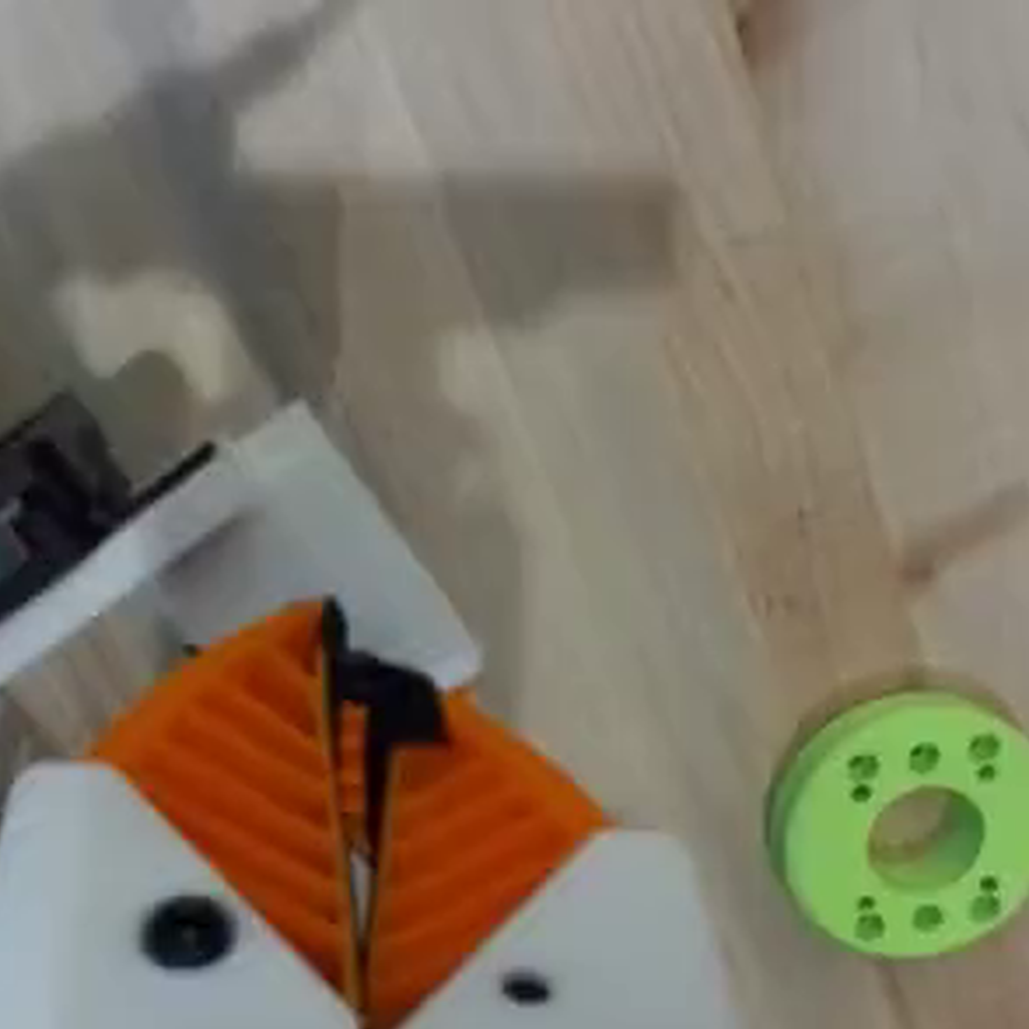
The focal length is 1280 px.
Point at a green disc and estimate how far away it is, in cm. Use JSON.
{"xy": [918, 799], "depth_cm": 42.1}
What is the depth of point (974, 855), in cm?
41.0
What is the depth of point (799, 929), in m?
0.44
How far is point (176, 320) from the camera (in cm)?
36.9
